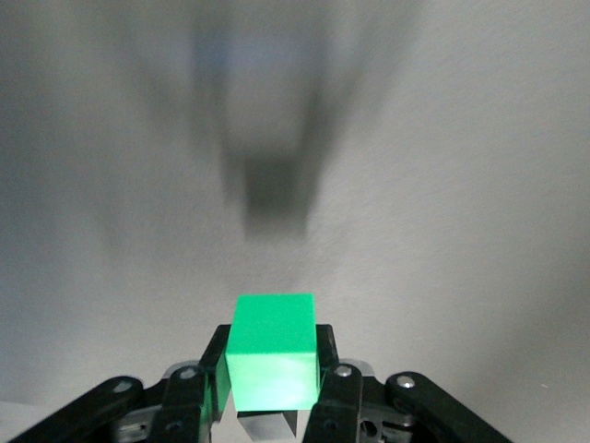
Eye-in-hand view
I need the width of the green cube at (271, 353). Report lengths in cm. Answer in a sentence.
A grasp on the green cube at (271, 353) requires a jaw opening of about 3.4 centimetres.
